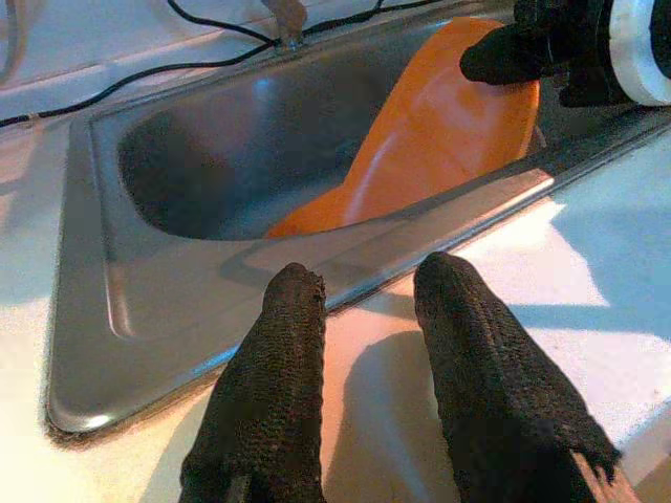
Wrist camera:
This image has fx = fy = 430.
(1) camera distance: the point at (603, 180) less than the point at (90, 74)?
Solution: Yes
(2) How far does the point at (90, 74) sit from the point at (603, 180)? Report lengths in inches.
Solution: Straight line: 19.9 in.
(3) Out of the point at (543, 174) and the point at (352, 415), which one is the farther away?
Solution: It's the point at (543, 174).
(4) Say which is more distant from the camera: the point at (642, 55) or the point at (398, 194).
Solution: The point at (398, 194) is the farther one.
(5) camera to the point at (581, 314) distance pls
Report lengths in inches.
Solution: Looks like 4.5 in.
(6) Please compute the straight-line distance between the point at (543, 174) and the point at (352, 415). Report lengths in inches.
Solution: Roughly 4.9 in in a straight line.
